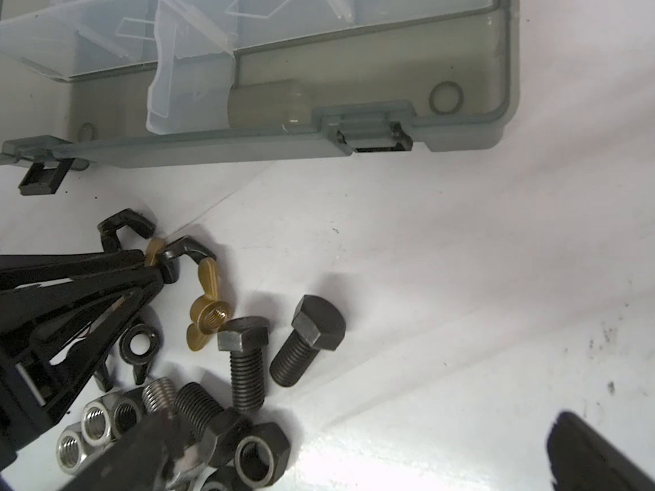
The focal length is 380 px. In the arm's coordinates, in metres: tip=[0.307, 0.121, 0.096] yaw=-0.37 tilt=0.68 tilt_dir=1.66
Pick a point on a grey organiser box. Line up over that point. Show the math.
Grey organiser box: pixel (218, 25)
Where the gripper would land: (418, 358)
Offset right in the image ~ -0.093 m
Offset up in the image ~ 0.155 m
Image right, in the arm's axes = (cos(yaw), sin(yaw)) = (cos(-0.37), sin(-0.37)) = (0.932, -0.362)
Image up, in the arm's axes = (-sin(yaw), cos(yaw)) = (0.362, 0.932)
Move = offset right * image right + offset up * image up = -0.093 * (0.932, -0.362) + 0.155 * (0.362, 0.932) = (-0.031, 0.178) m
New position = tip + move = (0.307, 0.121) + (-0.031, 0.178) = (0.276, 0.299) m
Distance to move = sqrt((-0.031)**2 + 0.178**2) = 0.181 m
Lined up to begin with (within 0.02 m)? 0.181 >= 0.02, so no
